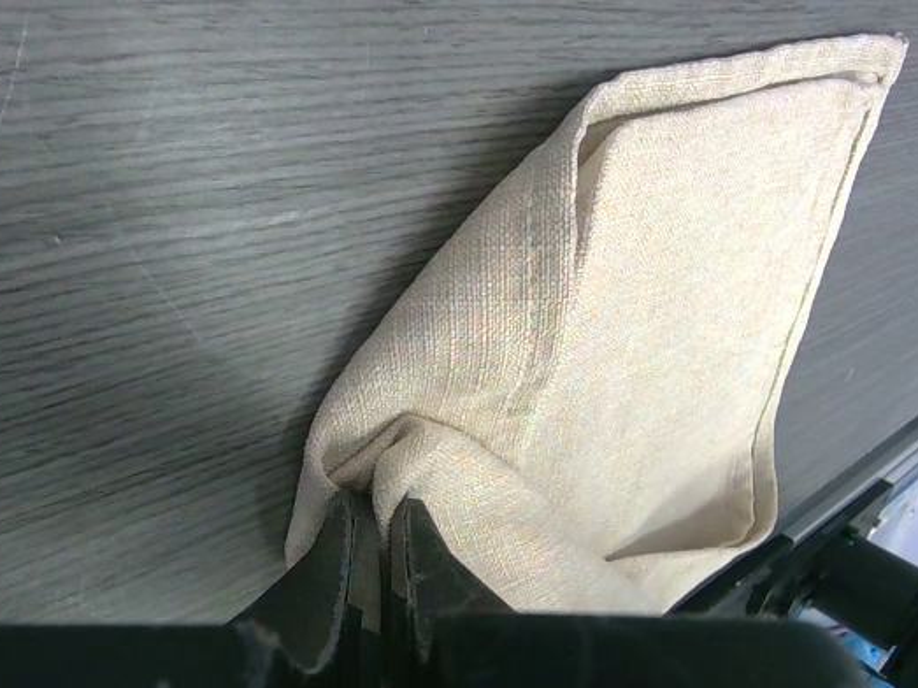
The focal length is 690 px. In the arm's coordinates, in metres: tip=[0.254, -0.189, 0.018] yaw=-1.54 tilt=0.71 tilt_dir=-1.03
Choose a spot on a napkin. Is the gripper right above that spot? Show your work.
Napkin: pixel (659, 299)
Spot straight below the gripper: (352, 484)
Offset right in the image: about 0.104 m
Offset up in the image: about 0.022 m
Image right, in the arm's axes = (cos(yaw), sin(yaw)) = (cos(-1.54), sin(-1.54)) = (0.031, -1.000)
Image up, in the arm's axes = (-sin(yaw), cos(yaw)) = (1.000, 0.031)
Move = offset right * image right + offset up * image up = 0.104 * (0.031, -1.000) + 0.022 * (1.000, 0.031) = (0.025, -0.103) m
New position = tip + move = (0.254, -0.189) + (0.025, -0.103) = (0.279, -0.292) m
Distance to move = sqrt(0.025^2 + (-0.103)^2) = 0.106 m
Lined up (within 0.02 m)? 0.106 >= 0.02, so no
